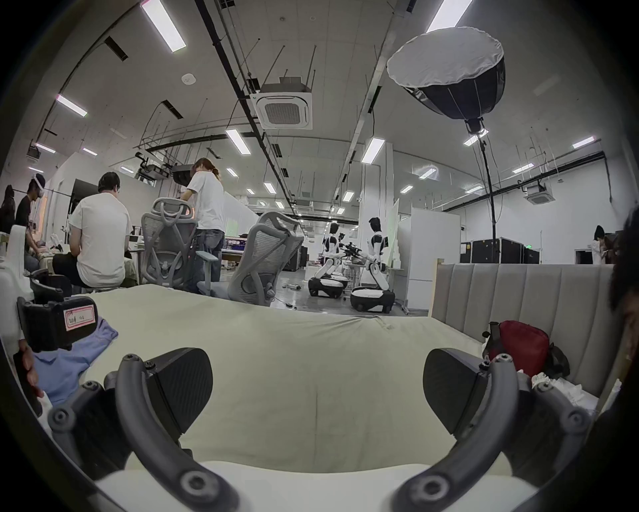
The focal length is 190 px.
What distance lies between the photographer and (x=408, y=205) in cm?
686.4

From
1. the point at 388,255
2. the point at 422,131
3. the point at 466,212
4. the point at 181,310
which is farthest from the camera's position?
the point at 466,212

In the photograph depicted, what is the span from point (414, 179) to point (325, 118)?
407.2 cm

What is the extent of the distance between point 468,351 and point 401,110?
5738 mm

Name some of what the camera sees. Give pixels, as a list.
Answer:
- shirt (70,368)
- red bag (522,343)
- grey padded panel (518,286)

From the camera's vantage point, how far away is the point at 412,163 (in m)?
6.122

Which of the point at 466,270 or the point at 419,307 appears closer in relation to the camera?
the point at 466,270

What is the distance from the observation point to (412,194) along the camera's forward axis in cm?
672.3

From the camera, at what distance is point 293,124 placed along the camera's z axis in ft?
9.760

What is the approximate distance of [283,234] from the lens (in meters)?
1.171

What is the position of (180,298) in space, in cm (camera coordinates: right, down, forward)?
(-80.5, 24.5, 88.8)

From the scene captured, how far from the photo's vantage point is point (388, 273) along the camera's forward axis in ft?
11.334

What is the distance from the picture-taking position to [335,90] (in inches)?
140.13

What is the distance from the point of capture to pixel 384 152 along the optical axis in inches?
224.55

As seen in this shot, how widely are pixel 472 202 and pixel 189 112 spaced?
10484 millimetres

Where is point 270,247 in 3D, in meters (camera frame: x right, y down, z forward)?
(-0.320, -0.058, 1.202)

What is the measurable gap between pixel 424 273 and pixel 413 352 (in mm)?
2644
